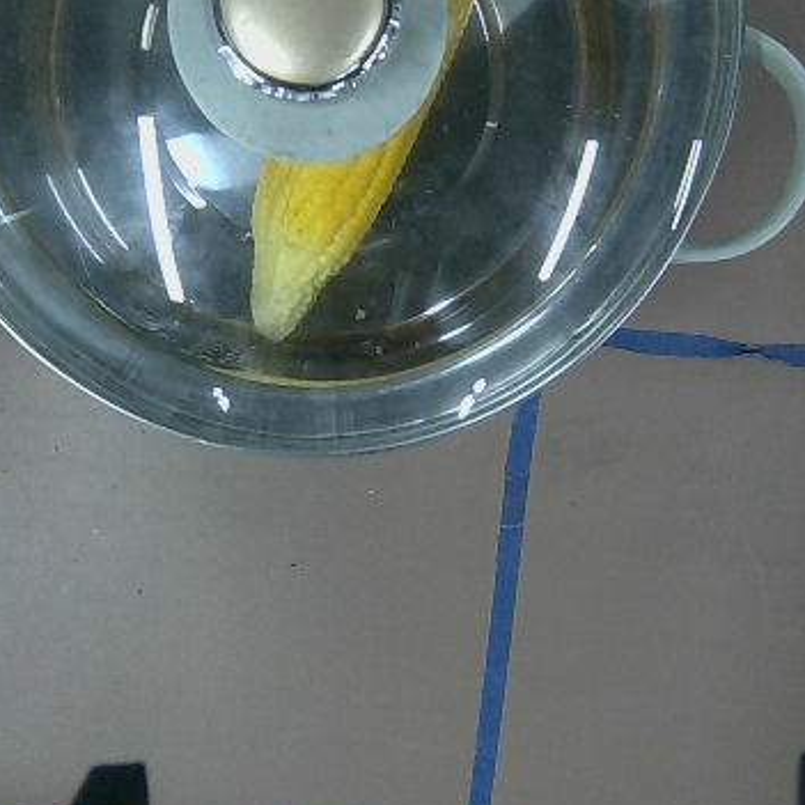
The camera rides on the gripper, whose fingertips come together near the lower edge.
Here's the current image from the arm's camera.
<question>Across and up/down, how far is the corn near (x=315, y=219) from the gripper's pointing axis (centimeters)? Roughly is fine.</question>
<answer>left: 4 centimeters; up: 9 centimeters</answer>
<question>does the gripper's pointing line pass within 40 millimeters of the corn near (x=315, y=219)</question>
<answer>no</answer>
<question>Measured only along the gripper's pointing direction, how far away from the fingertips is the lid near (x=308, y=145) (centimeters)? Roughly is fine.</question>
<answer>12 centimeters</answer>
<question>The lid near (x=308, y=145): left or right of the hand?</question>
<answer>left</answer>
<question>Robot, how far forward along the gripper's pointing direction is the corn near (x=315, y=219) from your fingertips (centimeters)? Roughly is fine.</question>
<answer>20 centimeters</answer>
